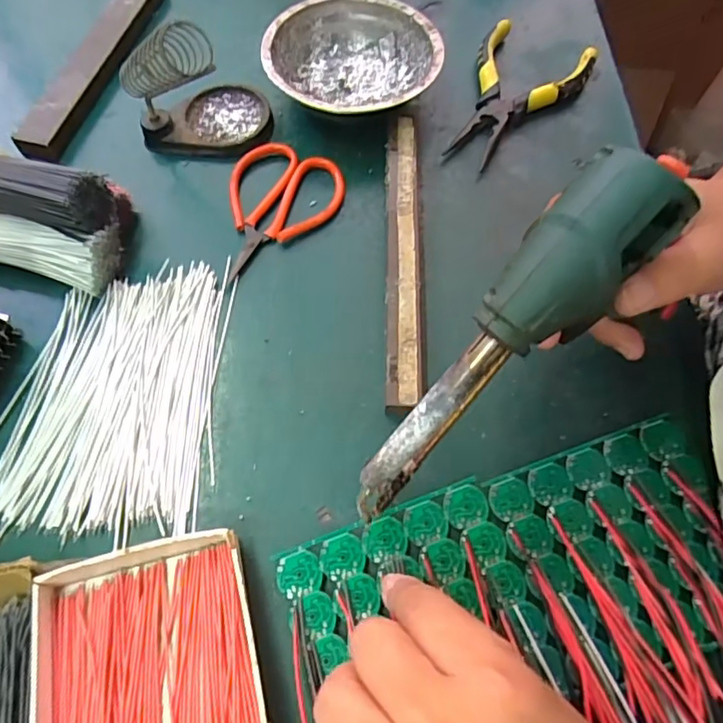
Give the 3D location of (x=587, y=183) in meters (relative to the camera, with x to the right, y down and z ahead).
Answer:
(0.086, -0.069, 0.212)

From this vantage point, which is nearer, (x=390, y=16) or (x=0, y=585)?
(x=0, y=585)

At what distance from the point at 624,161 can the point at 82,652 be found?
0.31 meters

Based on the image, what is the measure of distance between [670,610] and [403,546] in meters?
0.12

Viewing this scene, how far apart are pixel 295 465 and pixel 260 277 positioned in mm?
121

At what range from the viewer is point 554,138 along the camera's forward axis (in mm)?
396

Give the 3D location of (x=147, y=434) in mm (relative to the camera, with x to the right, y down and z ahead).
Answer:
(-117, 39, 296)

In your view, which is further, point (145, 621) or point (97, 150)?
point (97, 150)

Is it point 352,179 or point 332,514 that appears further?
point 352,179

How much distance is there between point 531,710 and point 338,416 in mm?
162

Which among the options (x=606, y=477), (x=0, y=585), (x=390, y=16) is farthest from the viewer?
(x=390, y=16)

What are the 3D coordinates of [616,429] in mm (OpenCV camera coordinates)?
(137, 35, 314)

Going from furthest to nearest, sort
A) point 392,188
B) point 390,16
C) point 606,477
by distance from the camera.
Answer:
point 390,16 → point 392,188 → point 606,477

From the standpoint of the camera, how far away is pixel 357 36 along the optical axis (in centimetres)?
41.1

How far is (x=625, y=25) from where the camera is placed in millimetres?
801

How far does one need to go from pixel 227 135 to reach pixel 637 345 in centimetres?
30.1

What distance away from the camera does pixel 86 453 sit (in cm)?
29.2

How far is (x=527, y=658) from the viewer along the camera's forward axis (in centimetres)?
26.6

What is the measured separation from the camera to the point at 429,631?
212 mm

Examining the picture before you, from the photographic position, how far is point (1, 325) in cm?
30.4

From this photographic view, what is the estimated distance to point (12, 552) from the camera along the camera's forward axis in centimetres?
27.3

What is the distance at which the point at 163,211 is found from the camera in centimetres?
42.5

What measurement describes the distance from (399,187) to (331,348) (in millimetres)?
119
